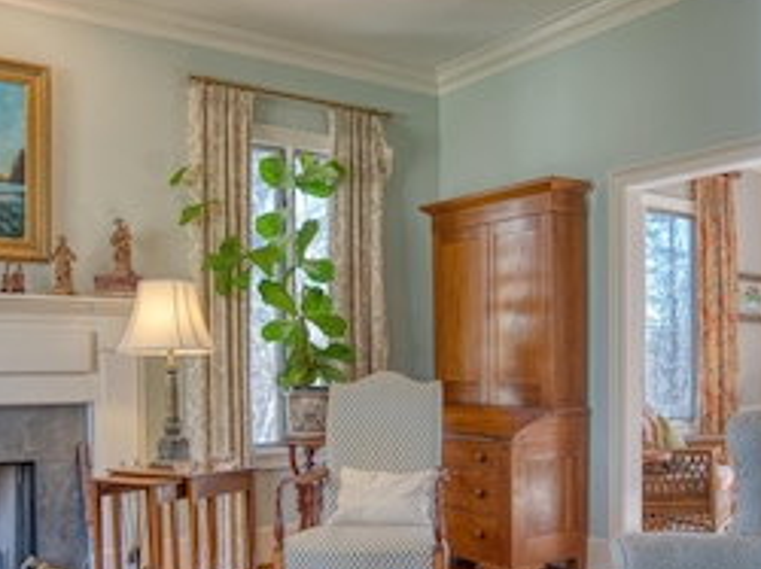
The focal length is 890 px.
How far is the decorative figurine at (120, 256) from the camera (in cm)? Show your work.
Endpoints: (124, 219), (99, 293)
Actual size ≈ 40.1 cm
Apparent size = √((124 - 99)² + (293 - 219)²) = 78 px
Distance from the camera = focal length · actual size / apparent size = 890 · 40.1 / 78 = 457.6 cm
